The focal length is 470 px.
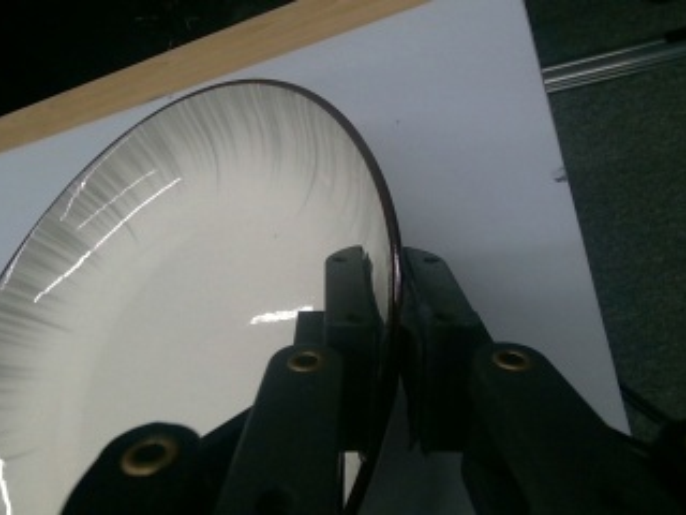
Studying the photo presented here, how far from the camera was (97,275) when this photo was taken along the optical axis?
187mm

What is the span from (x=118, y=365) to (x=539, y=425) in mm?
161

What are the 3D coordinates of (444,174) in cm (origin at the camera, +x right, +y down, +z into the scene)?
(3.6, -3.0, 16.7)

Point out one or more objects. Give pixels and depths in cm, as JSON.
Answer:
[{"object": "plate", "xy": [166, 310], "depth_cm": 17.4}]

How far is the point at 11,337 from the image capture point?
6.91 inches

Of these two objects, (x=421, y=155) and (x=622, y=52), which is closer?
(x=421, y=155)

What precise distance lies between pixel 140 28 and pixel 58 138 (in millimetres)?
1360

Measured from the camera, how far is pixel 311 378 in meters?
0.065

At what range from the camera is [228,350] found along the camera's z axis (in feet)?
0.506

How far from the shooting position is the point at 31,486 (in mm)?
148

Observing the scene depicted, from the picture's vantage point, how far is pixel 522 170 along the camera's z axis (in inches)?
6.10

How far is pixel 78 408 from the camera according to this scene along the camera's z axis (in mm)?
170

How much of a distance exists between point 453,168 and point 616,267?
2.488 feet

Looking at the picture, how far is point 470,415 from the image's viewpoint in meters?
0.075

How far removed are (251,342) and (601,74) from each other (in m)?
1.111

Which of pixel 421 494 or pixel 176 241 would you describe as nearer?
pixel 421 494

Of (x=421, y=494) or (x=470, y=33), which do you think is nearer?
(x=421, y=494)

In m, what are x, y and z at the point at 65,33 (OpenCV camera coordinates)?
(-0.783, -0.633, 1.304)
